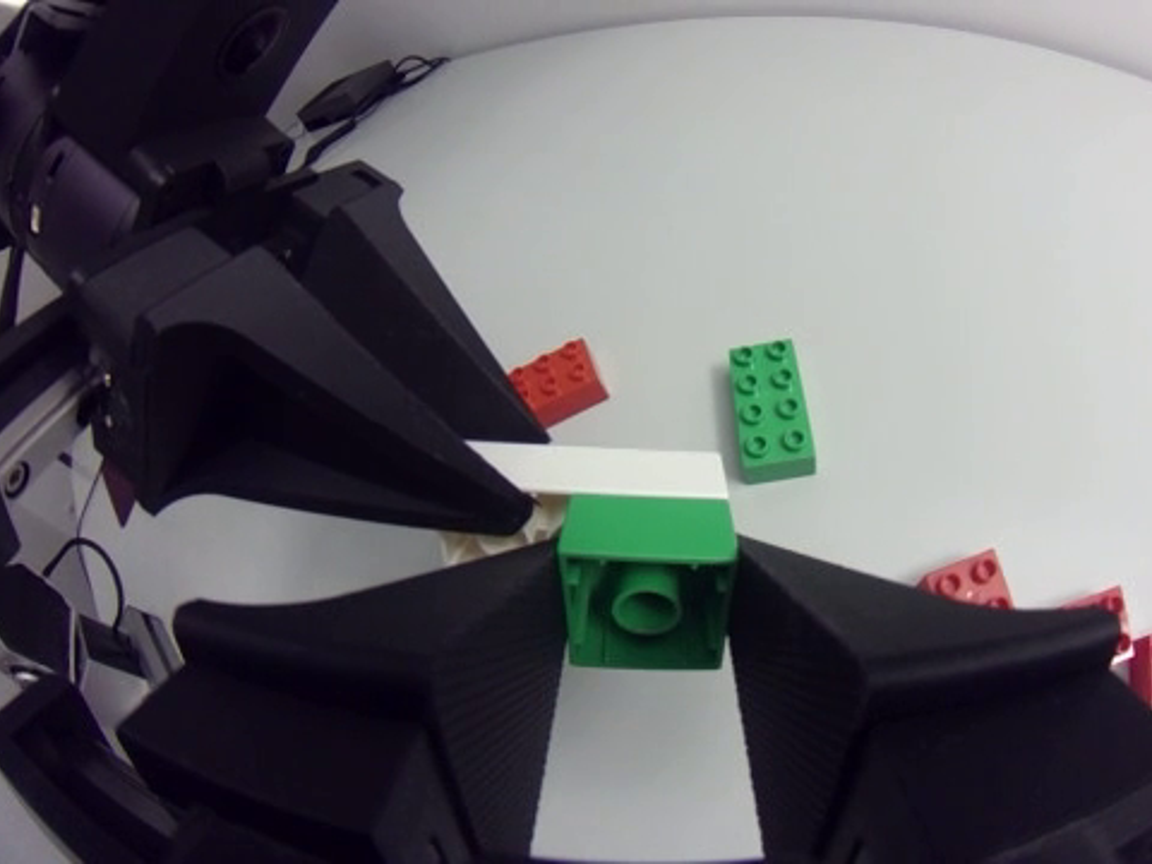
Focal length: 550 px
Question: What width must the gripper clear to close on the green two-by-four brick at (771, 411) in centimeters? Answer in JSON.
Answer: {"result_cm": 3.1}

Question: Measure the straight-line distance from the white brick at (608, 471) to the green two-by-four brick at (771, 411). I need it in centimeters. Answer in JSON.
Answer: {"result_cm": 13.3}

